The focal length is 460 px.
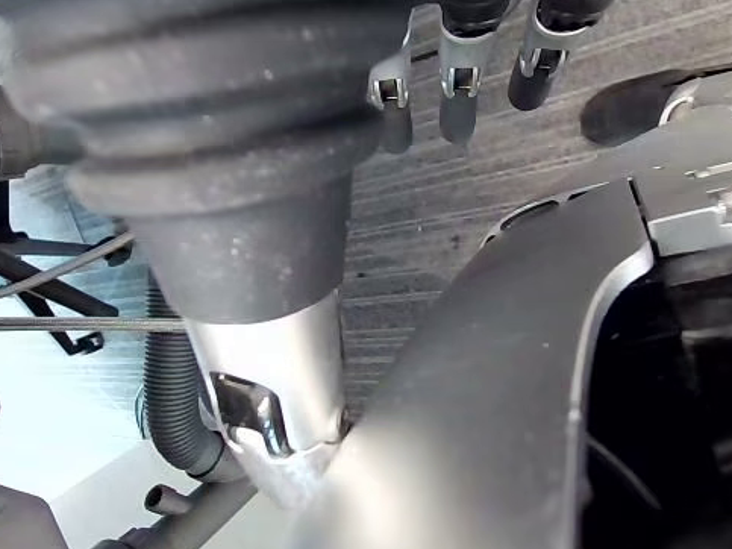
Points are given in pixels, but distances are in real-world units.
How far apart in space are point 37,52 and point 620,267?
0.256 ft

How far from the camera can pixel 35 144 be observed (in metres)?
0.334

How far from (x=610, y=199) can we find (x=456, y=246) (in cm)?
55.8

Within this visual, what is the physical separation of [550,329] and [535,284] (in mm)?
13

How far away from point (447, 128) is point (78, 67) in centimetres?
19.5

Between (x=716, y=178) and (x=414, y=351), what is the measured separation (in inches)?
2.84

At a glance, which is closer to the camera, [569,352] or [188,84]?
[188,84]

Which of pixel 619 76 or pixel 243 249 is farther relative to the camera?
pixel 619 76

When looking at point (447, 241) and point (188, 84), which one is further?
point (447, 241)

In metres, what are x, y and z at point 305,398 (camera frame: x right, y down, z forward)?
(-0.007, 0.015, 0.057)

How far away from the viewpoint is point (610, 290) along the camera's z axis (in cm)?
7.1

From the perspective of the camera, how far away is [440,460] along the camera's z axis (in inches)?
2.08

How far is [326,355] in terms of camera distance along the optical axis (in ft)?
0.190

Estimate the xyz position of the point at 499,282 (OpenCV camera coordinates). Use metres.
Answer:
(0.024, 0.002, 0.083)

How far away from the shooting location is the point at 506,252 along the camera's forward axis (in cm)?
9.6

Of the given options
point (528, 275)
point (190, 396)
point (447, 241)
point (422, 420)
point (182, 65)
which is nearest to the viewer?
point (182, 65)

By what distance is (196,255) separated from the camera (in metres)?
0.046

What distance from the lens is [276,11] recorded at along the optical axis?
0.126ft

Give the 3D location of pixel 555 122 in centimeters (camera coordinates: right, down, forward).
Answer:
(22.9, -18.4, 56.0)

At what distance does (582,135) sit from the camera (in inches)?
21.63

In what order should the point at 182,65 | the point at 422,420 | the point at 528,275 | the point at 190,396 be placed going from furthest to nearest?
the point at 190,396 → the point at 528,275 → the point at 422,420 → the point at 182,65

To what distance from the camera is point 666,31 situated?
494 millimetres

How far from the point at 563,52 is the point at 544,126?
0.452 m
